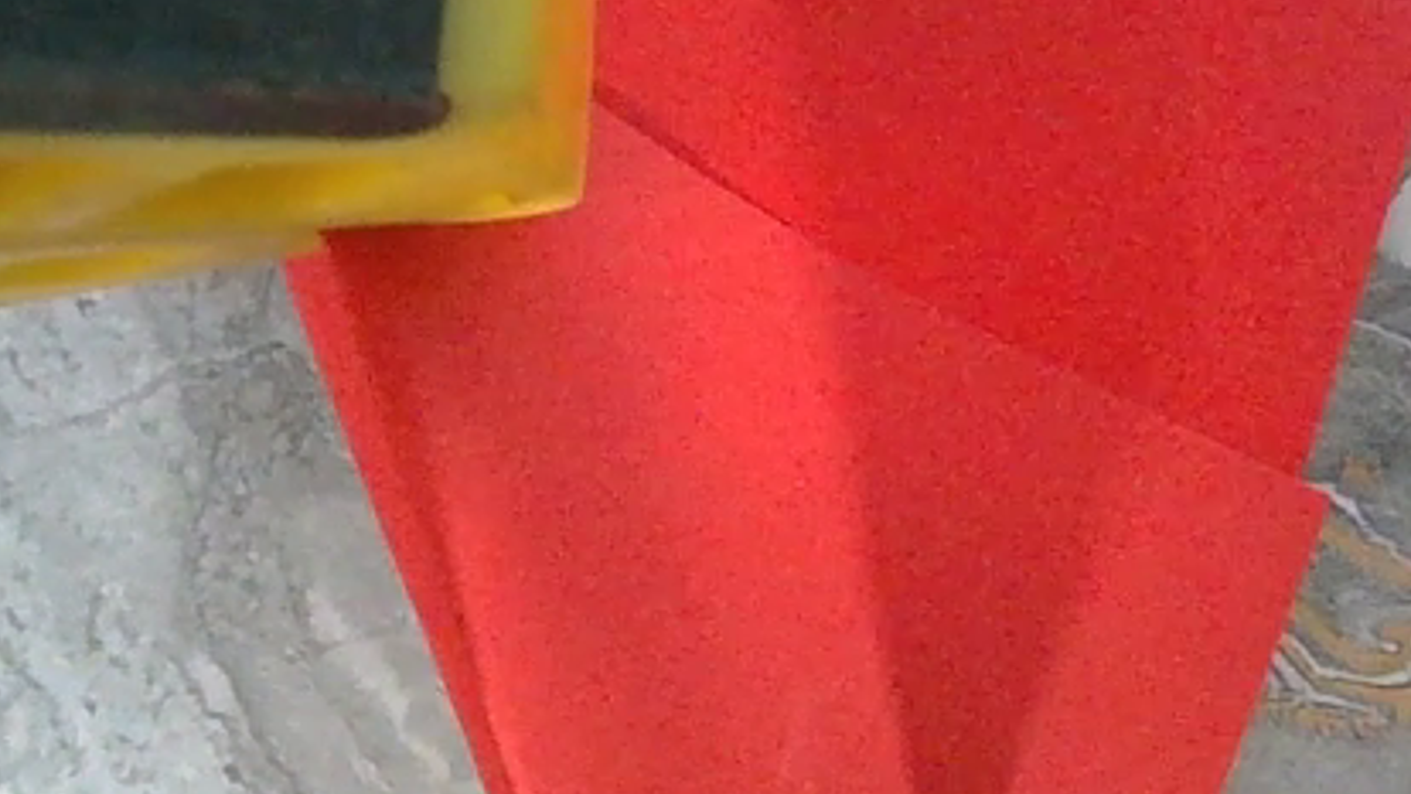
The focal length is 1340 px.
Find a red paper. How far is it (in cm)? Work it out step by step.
Position in the image: (853, 519)
Edges: (483, 228), (1300, 459)
Span in the image = sqrt((1300 - 483)^2 + (459 - 228)^2) = 849 px
Actual span: about 6.8 cm
Depth = focal length * actual span / span in the image = 1340 * 6.8 / 849 = 10.7 cm
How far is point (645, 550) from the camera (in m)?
0.10
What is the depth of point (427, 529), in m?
0.10
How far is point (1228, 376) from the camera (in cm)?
10.7
